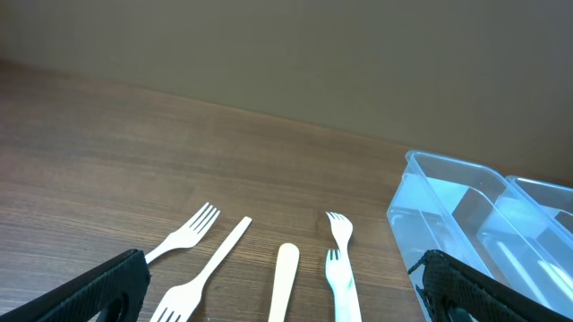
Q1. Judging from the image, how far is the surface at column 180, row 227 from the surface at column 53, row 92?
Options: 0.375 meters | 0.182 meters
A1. 0.375 meters

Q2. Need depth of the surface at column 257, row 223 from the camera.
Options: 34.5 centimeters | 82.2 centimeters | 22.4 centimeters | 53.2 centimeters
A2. 34.5 centimeters

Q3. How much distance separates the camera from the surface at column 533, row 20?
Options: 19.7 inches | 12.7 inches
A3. 19.7 inches

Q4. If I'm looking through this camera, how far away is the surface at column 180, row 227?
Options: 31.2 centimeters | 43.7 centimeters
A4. 31.2 centimeters

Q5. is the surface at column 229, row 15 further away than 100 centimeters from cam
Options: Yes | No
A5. No

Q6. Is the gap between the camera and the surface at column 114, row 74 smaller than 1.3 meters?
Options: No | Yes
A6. Yes

